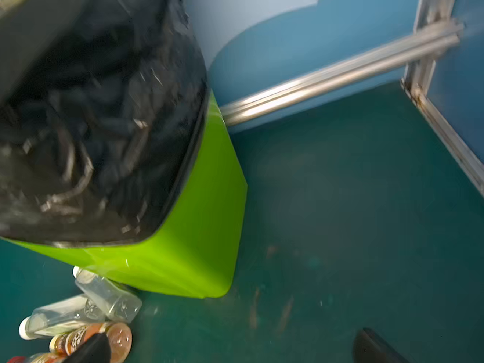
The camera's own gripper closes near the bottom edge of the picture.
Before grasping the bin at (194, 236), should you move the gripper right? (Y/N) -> N
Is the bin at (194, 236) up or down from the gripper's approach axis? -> Move down.
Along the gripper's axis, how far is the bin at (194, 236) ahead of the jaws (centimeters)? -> 18.2cm from the fingertips.
